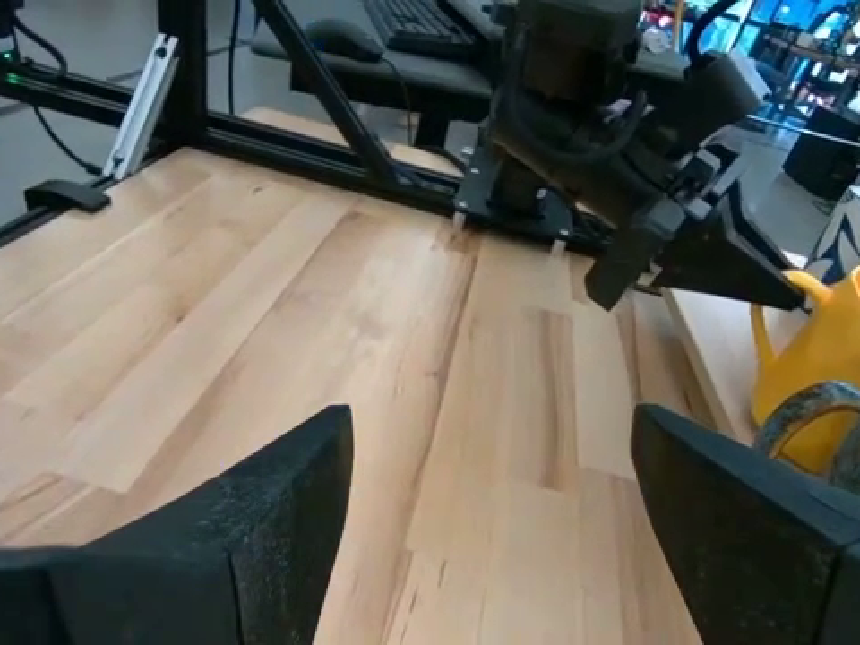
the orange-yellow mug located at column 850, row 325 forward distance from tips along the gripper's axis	17.9 cm
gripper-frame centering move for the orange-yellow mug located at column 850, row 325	19.4 cm to the right and 4.6 cm down
